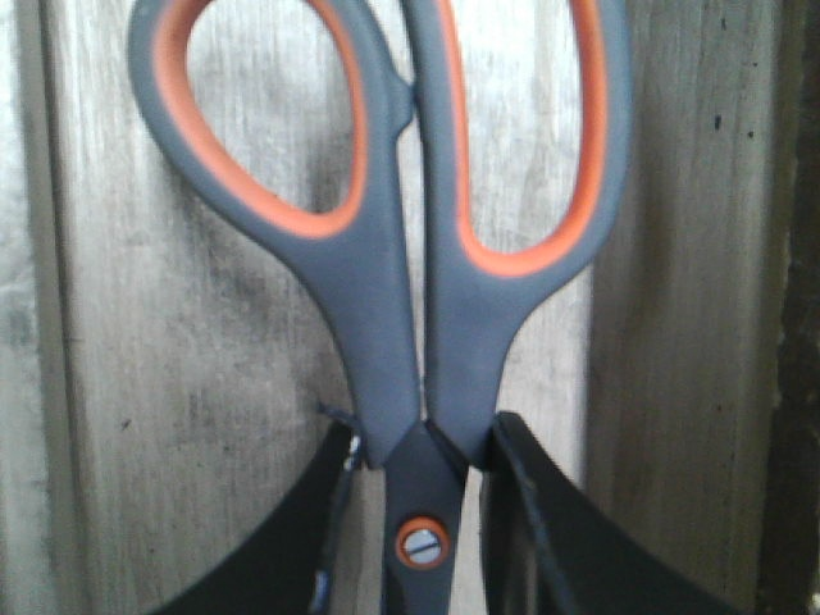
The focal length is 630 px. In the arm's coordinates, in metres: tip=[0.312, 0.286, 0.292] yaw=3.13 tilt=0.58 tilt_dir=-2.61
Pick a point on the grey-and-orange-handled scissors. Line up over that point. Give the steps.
Grey-and-orange-handled scissors: pixel (346, 253)
Spot straight below the gripper: (418, 464)
Offset right in the image ≈ -0.014 m
Offset up in the image ≈ 0.040 m
Image right, in the arm's axes = (cos(yaw), sin(yaw)) = (cos(3.13), sin(3.13)) = (-1.000, 0.012)
Image up, in the arm's axes = (-sin(yaw), cos(yaw)) = (-0.012, -1.000)
Move = offset right × image right + offset up × image up = -0.014 × (-1.000, 0.012) + 0.040 × (-0.012, -1.000) = (0.014, -0.040) m
New position = tip + move = (0.312, 0.286) + (0.014, -0.040) = (0.326, 0.246) m
Length of the move = √(0.014² + (-0.040)²) = 0.042 m
Lined up to begin with (within 0.02 m)? 0.042 ≥ 0.02, so no
